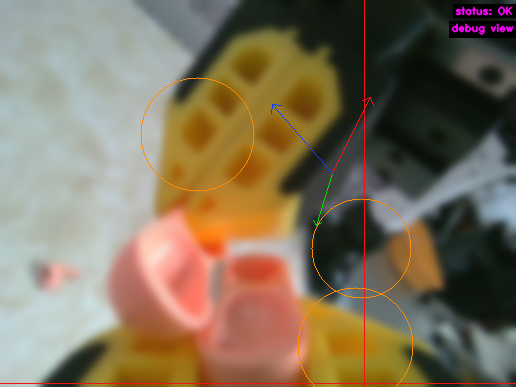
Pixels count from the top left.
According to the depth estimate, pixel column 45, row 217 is 11.2 in from the camera.
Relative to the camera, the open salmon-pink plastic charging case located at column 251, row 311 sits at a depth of 2.7 in.
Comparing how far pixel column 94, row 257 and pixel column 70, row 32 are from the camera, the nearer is pixel column 94, row 257.
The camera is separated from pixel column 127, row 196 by 14.1 in.
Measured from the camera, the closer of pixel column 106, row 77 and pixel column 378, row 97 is pixel column 378, row 97.
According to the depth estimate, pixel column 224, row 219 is 3.3 in from the camera.
